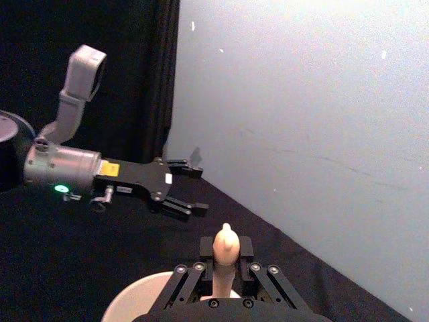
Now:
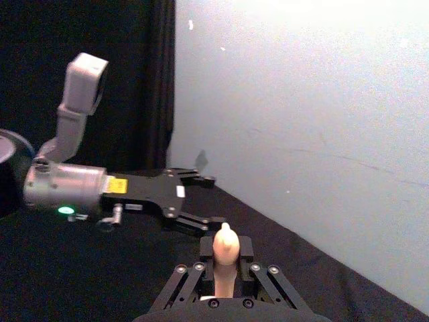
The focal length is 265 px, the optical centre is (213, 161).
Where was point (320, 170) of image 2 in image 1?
[305, 169]
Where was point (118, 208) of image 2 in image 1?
[110, 189]
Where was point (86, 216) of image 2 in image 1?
[80, 197]
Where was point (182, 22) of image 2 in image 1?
[185, 22]
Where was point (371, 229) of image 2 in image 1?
[347, 227]
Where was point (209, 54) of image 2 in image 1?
[208, 54]
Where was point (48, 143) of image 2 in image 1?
[48, 126]
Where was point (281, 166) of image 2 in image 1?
[269, 165]
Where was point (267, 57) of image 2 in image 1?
[262, 60]
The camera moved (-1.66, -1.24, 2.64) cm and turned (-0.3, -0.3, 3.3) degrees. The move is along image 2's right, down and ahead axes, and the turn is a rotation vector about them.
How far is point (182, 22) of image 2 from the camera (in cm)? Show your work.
Same point in image 1: (185, 22)
Lens distortion: small
With the camera's turn undone = (185, 22) rotated by (0.3, 0.3, -3.3) degrees = (178, 22)
Parallax in x = 178 − 182 = -4 px, too small to triangulate
Depth ≈ 85.0 cm
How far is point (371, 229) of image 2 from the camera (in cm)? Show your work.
Same point in image 1: (347, 227)
Lens distortion: small
With the camera's turn undone = (347, 227) rotated by (0.3, 0.3, -3.3) degrees = (352, 218)
Parallax in x = 352 − 371 = -19 px
Pixels from centre = 352 − 213 = 139 px
Depth = (focal length × move right − pixels from centre × move ahead) / parallax = (265 × (-1.66) − 139 × 2.64) / (-19) = (-439.9 − 366.96) / (-19) = -806.86 / (-19) = 42.5 cm
